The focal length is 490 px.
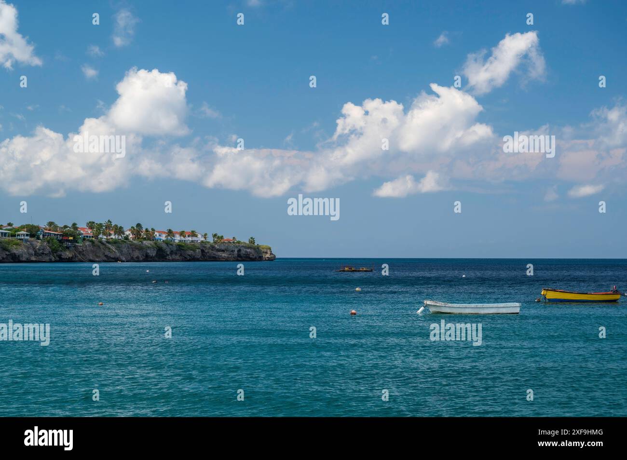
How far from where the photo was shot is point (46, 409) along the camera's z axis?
82.1 feet

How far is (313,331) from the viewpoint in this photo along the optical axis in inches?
1828

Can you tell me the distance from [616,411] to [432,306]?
36.5 m

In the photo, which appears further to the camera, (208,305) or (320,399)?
(208,305)

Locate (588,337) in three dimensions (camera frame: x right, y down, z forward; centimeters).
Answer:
(2538, 996, 4509)

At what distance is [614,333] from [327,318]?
1159 inches

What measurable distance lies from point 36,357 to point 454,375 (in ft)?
97.0

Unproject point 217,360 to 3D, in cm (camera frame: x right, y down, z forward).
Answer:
(-694, 941, 3519)

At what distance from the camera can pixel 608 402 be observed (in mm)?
26047

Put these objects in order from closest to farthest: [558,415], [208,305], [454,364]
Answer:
[558,415]
[454,364]
[208,305]

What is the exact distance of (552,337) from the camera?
45062 millimetres

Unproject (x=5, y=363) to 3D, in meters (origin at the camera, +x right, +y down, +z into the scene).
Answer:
(-21.44, 9.32, 33.97)

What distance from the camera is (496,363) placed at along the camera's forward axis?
34.3 m

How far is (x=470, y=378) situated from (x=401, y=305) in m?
41.5

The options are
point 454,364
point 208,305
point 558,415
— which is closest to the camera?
point 558,415

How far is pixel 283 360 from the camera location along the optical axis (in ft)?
114

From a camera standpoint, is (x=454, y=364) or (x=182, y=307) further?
(x=182, y=307)

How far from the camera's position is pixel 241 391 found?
90.6 ft

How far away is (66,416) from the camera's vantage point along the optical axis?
23.9 meters

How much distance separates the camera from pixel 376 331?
48.1m

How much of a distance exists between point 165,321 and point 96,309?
16175 mm

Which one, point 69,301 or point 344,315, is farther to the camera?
point 69,301

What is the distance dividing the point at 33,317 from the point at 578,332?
58.7m
